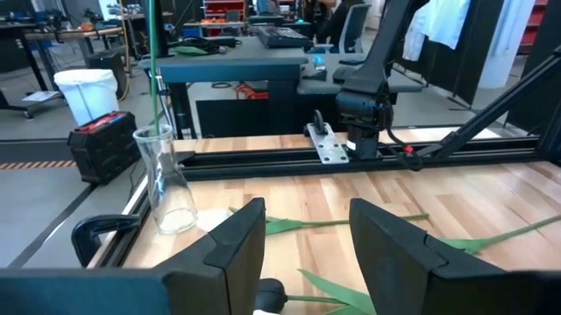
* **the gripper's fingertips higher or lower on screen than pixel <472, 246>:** Higher
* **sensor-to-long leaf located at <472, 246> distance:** 14 inches
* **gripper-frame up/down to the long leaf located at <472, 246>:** Down by 6 inches
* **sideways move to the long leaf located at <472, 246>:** Right by 9 inches
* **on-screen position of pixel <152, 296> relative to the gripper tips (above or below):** Below
